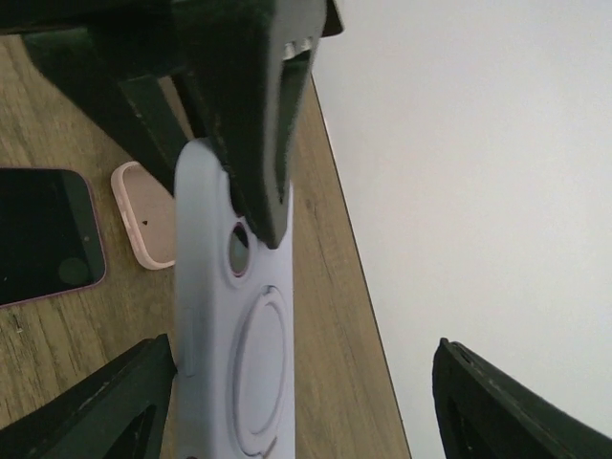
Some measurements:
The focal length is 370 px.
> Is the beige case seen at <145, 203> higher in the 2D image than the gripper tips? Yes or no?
Yes
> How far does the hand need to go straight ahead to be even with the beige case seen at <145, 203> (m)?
0.17 meters
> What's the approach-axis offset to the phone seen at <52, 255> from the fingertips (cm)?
10 centimeters
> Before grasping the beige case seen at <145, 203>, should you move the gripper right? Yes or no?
No
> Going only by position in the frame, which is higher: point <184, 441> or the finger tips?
The finger tips
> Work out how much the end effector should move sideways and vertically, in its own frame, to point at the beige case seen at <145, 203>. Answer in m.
0.12 meters left, then 0.02 meters down
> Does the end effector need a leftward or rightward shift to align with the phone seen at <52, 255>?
Left
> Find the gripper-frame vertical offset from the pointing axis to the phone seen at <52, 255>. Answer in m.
0.03 meters down
